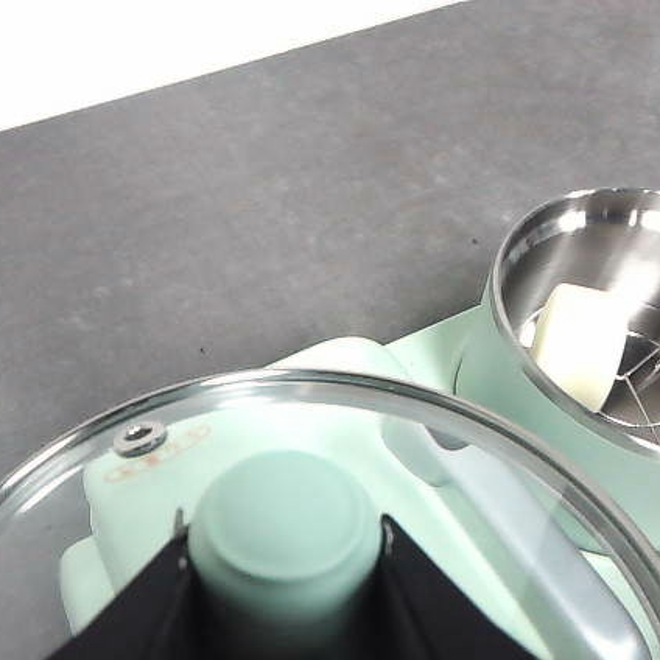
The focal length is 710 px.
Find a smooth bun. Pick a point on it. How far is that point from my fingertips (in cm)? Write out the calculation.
Where the fingertips would meet: at (286, 517), depth ~ 13.3 cm
Smooth bun: at (579, 347), depth ~ 31.9 cm
Forward = object depth - fingertip depth = 31.9 - 13.3 = 18.6 cm
Right of the fingertips ~ 13.2 cm
Down from the fingertips ~ -3.9 cm
Distance = sqrt(forward**2 + right**2 + down**2) = sqrt(18.6**2 + 13.2**2 + (-3.9)**2) = 23.1 cm
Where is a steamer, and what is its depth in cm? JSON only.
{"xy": [511, 366], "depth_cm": 30.2}
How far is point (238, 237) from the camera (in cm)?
52.1
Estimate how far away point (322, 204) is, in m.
0.544
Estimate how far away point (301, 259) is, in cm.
51.0
